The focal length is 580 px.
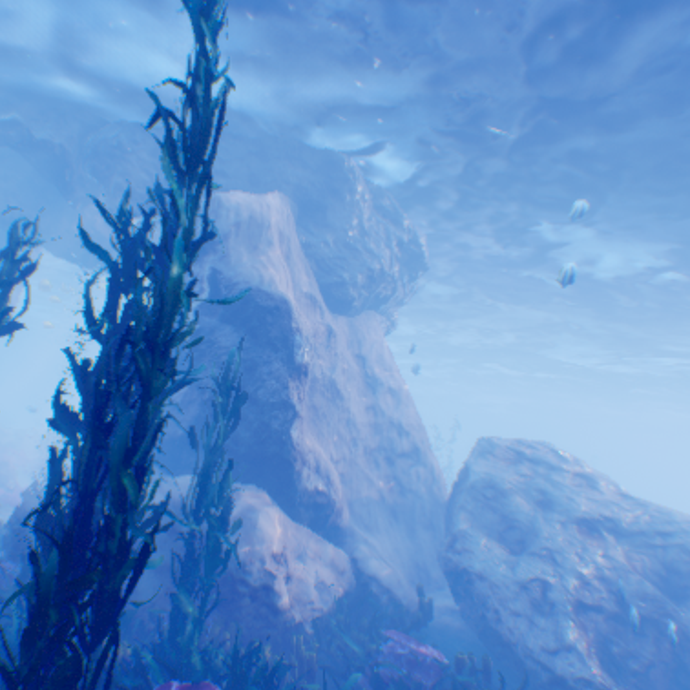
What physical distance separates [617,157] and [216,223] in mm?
10164

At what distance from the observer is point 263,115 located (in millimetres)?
15677

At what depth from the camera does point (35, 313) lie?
66153 millimetres

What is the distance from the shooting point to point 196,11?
16.5ft

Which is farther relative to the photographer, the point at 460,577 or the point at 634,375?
the point at 634,375

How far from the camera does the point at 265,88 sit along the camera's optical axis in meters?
14.4

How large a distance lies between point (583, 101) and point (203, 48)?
35.2 ft

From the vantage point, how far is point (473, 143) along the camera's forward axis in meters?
15.6

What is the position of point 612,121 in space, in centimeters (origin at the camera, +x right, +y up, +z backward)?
(599, 507, -1385)

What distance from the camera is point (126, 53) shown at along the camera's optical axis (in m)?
13.7

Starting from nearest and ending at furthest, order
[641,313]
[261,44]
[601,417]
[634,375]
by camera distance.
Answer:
[261,44]
[641,313]
[634,375]
[601,417]

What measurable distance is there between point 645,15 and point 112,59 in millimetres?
11552

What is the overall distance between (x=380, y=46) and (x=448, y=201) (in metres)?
7.58

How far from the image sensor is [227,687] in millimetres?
7430

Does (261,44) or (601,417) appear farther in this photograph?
(601,417)

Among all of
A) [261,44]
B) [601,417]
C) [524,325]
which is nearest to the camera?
[261,44]

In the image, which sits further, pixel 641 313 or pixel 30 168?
pixel 641 313

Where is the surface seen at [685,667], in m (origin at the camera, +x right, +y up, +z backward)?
(6.14, -5.87, -11.22)

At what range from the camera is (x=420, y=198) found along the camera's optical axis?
19315mm

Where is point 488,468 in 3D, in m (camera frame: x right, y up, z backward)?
(3.43, -3.01, -14.63)

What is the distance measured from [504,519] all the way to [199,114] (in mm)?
11306

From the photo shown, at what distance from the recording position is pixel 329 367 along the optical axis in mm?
14876

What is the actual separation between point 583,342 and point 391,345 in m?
15.7
